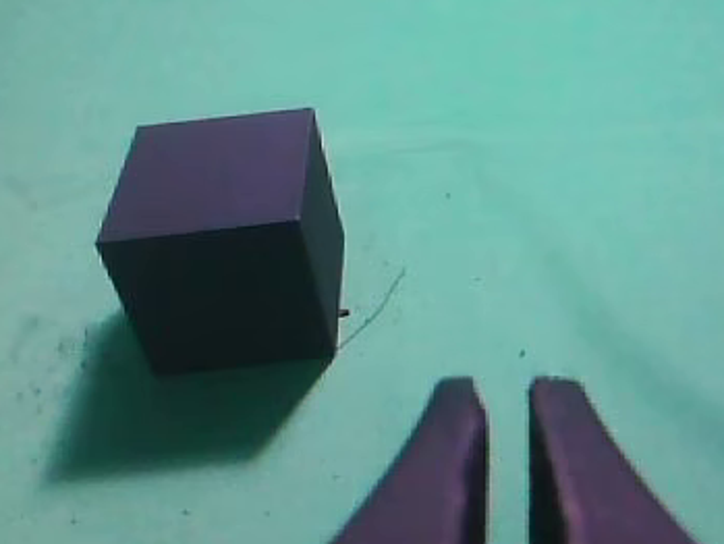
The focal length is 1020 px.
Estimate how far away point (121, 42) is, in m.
0.462
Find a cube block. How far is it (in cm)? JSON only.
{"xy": [227, 235], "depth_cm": 26.4}
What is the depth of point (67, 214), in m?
0.352
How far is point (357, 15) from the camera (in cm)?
46.7
